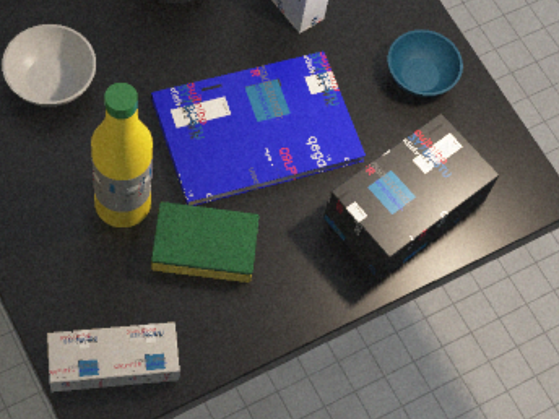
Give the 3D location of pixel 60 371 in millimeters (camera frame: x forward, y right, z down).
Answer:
(1316, -216, 160)

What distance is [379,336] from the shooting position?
2.109 metres

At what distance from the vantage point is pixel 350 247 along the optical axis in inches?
56.47

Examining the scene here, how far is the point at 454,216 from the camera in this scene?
56.16 inches

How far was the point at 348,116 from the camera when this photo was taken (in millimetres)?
1488

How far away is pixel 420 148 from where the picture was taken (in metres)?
1.420

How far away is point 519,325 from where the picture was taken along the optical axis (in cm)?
214.1

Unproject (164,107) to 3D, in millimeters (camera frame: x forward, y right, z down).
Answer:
(1470, -127, -113)

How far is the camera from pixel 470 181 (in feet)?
4.623

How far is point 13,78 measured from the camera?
57.64 inches

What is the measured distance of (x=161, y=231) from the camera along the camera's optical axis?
139.3 cm
